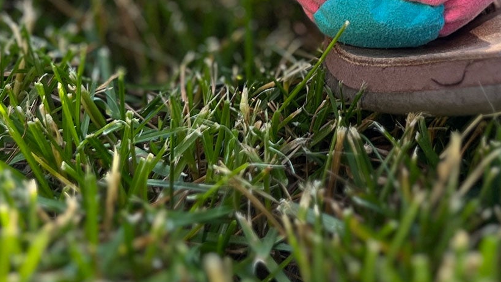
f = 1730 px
**Say the depth of the teal suede panel at (379, 17). Reply in plain English.**
Maybe 37.0 cm.

